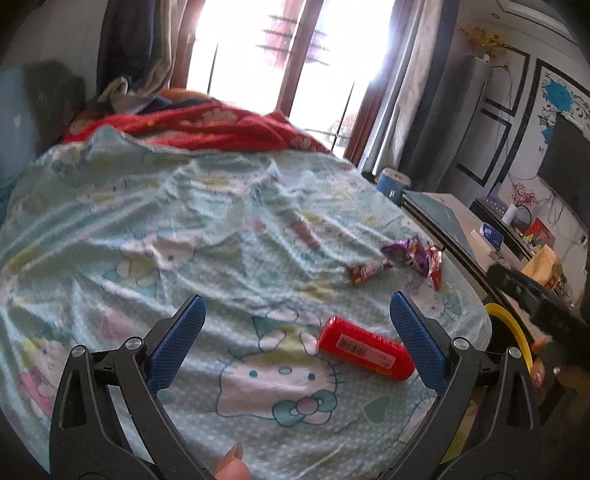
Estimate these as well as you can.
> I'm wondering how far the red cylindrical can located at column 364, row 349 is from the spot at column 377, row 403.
I get 5.5cm.
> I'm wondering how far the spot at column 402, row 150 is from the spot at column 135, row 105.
I get 202.2cm.
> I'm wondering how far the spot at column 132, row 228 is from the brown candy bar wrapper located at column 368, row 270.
I get 29.1cm.
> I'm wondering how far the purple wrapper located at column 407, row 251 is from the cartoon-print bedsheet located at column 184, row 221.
I get 30.2cm.
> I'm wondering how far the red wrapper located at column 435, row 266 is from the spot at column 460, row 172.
I get 244.7cm.
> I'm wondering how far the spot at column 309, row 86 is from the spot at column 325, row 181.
I get 152.1cm.
